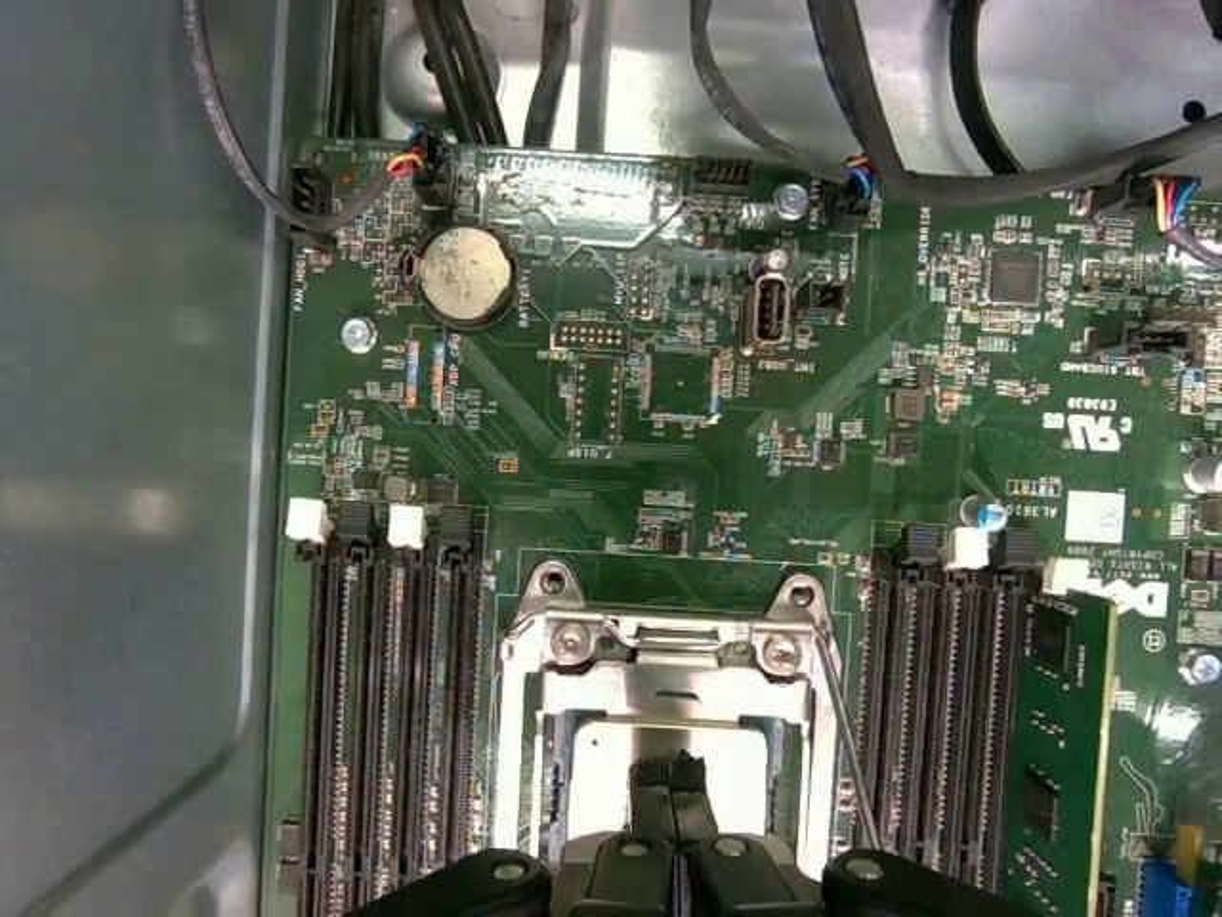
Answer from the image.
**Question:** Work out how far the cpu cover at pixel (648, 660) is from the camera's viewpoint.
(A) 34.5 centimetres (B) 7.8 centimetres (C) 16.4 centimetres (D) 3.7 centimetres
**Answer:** (C) 16.4 centimetres

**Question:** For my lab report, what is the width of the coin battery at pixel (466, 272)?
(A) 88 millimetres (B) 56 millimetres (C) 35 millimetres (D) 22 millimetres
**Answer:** (D) 22 millimetres

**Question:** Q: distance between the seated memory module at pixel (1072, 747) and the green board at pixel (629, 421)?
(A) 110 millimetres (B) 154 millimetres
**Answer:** (A) 110 millimetres

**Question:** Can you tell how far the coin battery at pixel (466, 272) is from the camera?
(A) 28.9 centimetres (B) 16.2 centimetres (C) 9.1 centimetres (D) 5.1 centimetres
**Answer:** (B) 16.2 centimetres

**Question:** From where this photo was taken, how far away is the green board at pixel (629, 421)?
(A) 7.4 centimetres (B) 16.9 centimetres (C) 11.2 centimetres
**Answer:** (B) 16.9 centimetres

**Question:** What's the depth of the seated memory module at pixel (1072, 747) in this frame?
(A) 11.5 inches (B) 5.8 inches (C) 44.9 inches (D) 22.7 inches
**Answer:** (B) 5.8 inches

